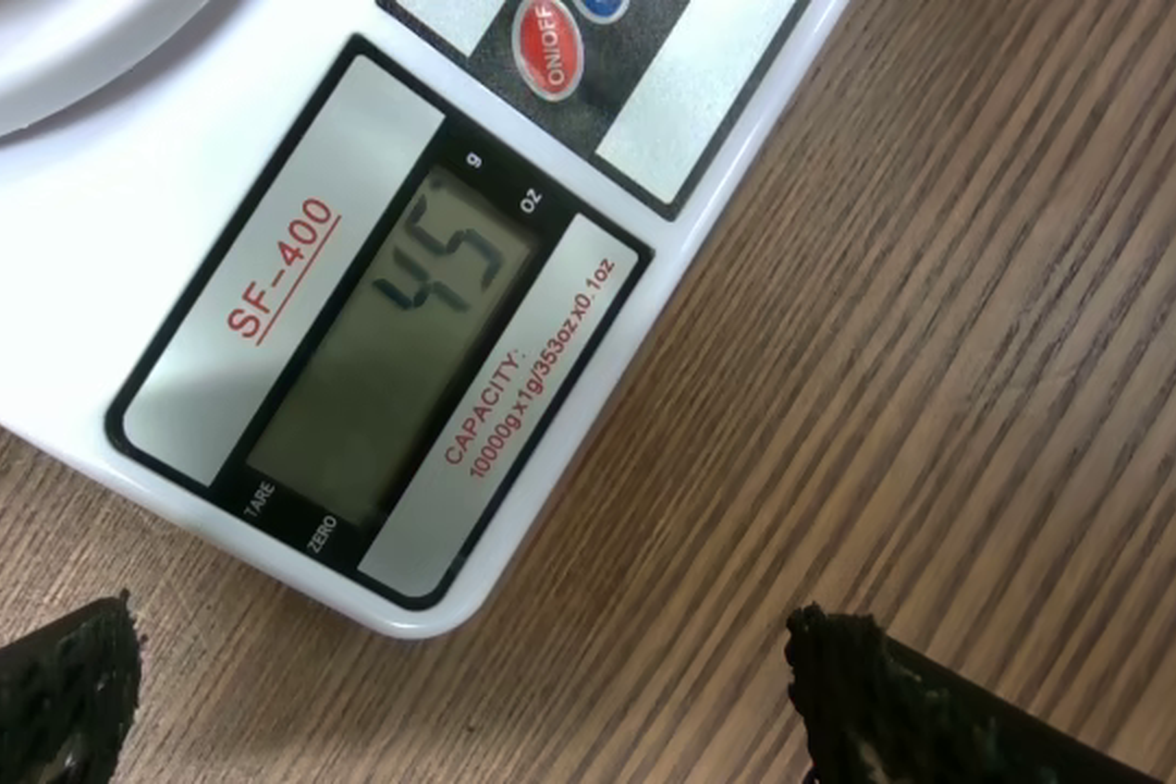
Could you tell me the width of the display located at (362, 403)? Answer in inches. 0.8 in
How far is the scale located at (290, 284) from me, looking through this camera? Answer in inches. 4.0 in
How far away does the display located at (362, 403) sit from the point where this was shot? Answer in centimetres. 10.5 cm
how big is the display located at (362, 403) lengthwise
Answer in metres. 0.051 m
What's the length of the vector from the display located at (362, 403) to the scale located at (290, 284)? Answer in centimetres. 2.0 cm
